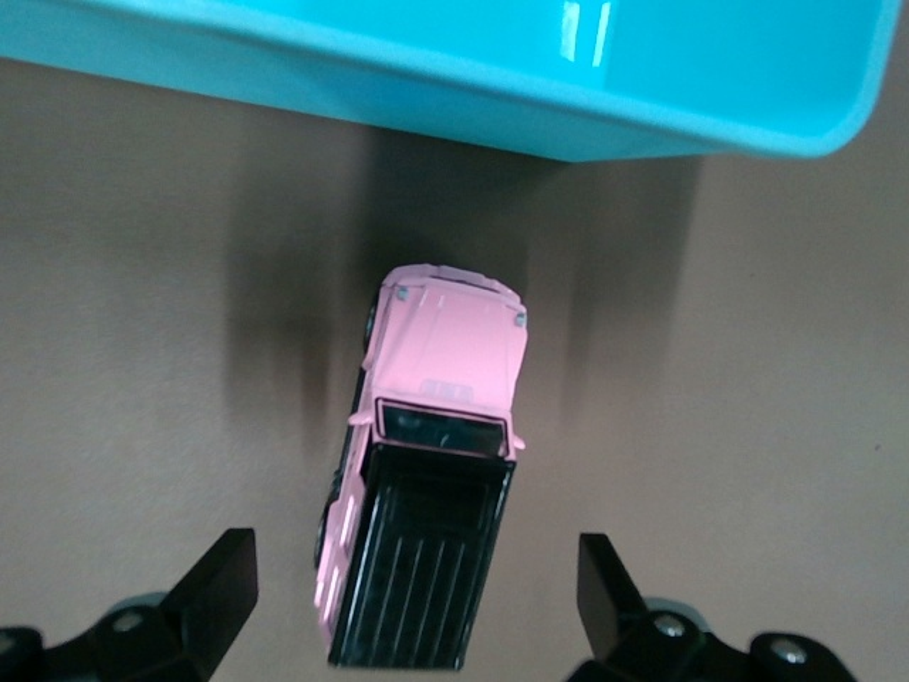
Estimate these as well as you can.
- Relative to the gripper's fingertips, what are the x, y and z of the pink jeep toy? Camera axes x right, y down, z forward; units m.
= (-0.001, -0.016, -0.025)
